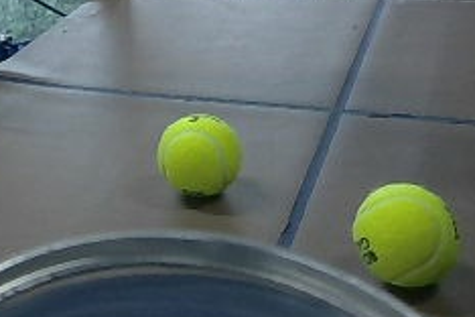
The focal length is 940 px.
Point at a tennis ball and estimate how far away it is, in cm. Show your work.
Location: (404, 226)
Edges: (371, 270), (441, 199)
Apparent size = sqrt((441 - 371)^2 + (270 - 199)^2) = 100 px
Actual size ≈ 6.6 cm
Depth = focal length * actual size / apparent size = 940 * 6.6 / 100 = 62.0 cm
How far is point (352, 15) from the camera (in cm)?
121.4
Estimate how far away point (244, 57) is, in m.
1.092
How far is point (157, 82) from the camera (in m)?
1.033
